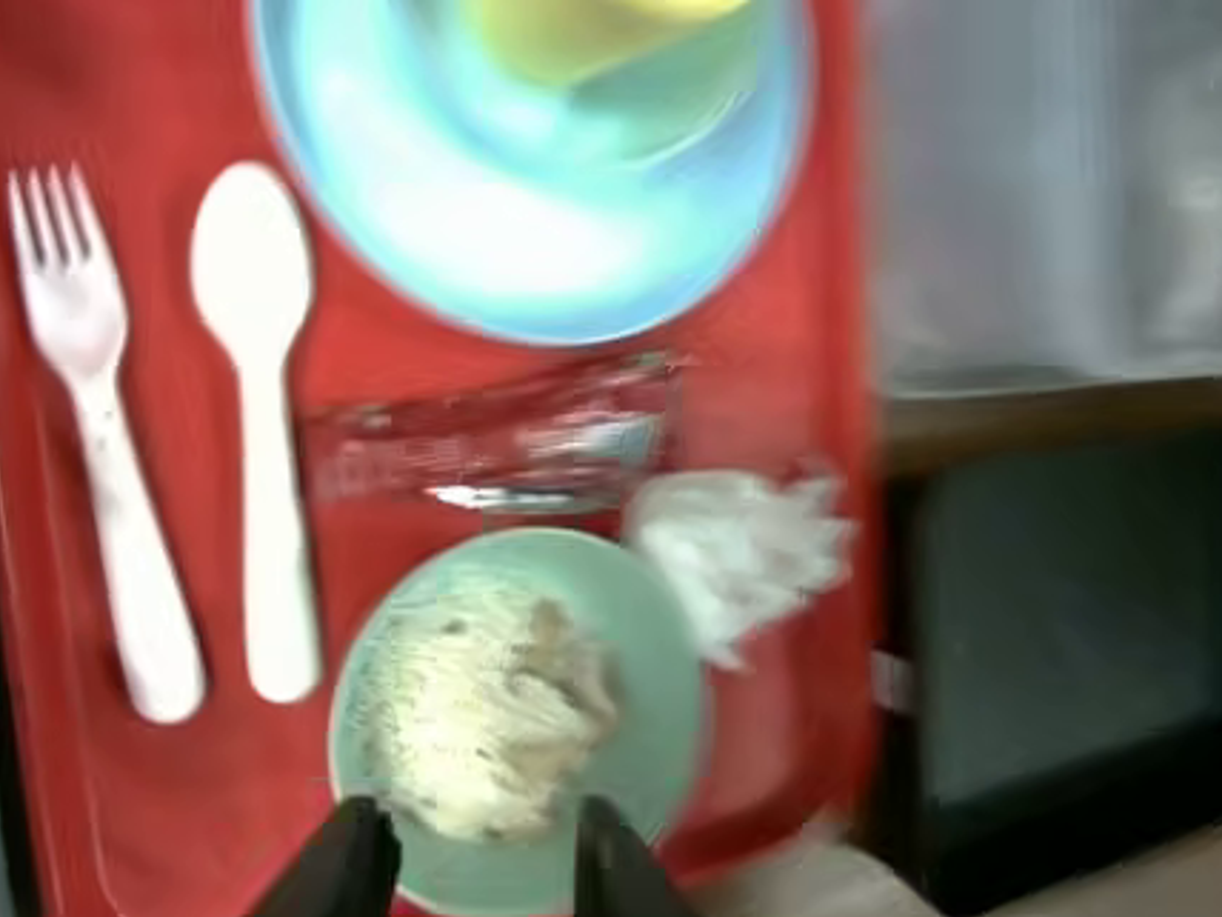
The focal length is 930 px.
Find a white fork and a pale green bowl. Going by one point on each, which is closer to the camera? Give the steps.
White fork: at (61, 244), depth ≈ 25.7 cm
Pale green bowl: at (486, 884), depth ≈ 28.7 cm
Compare the depths: 25.7 < 28.7
Closer to the camera: white fork
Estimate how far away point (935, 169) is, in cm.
36.4
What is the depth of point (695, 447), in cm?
34.0
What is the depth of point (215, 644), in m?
0.286
